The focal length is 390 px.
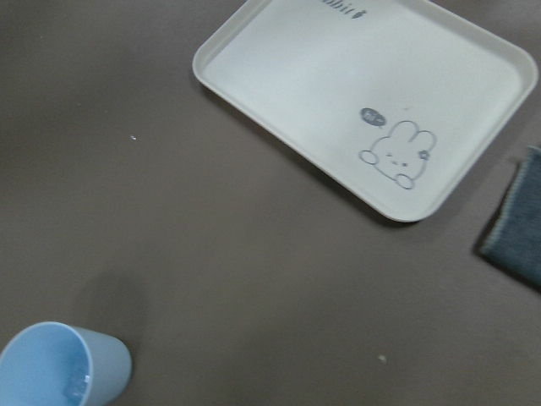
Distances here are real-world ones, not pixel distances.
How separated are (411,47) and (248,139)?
0.200 metres

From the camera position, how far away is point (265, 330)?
344mm

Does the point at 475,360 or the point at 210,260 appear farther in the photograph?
the point at 210,260

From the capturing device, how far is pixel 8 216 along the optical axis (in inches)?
16.39

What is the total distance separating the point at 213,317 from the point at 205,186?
0.423ft

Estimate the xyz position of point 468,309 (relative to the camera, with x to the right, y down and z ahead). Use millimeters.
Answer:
(166, 90, 328)

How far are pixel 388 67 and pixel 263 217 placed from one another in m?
0.208

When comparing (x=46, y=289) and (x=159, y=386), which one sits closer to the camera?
(x=159, y=386)

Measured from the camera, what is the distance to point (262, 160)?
399mm

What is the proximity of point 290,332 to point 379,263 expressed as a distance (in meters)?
0.100

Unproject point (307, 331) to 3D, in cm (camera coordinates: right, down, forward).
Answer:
(3.1, 11.2, 33.9)

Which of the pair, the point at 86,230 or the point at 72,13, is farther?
the point at 72,13

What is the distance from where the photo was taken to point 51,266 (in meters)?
0.391

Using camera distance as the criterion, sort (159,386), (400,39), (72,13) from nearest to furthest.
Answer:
(159,386)
(400,39)
(72,13)

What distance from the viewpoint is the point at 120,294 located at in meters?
0.372

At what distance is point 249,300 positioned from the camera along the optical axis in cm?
35.4

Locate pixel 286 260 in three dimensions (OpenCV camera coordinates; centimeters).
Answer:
(1.4, 5.4, 36.2)

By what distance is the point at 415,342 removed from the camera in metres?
0.326

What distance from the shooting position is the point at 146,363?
0.348m

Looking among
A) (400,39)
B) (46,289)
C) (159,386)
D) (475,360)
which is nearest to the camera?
(475,360)

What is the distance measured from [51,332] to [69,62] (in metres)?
0.334

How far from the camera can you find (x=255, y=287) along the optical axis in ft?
1.174

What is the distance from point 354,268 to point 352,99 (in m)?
0.175
